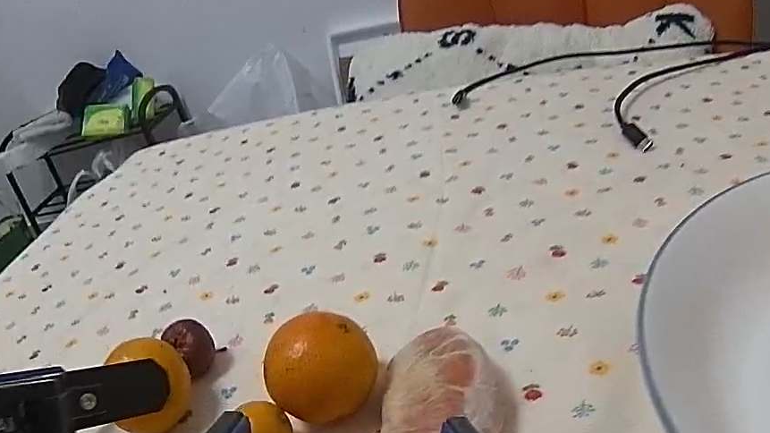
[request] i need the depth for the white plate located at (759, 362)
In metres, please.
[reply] approximately 0.196 m
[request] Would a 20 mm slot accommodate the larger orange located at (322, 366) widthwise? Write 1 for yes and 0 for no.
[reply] 0
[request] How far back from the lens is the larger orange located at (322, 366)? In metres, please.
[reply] approximately 0.227 m
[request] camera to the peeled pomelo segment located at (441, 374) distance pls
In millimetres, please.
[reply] approximately 225 mm
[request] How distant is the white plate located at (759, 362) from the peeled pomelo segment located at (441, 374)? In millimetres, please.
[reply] approximately 113 mm
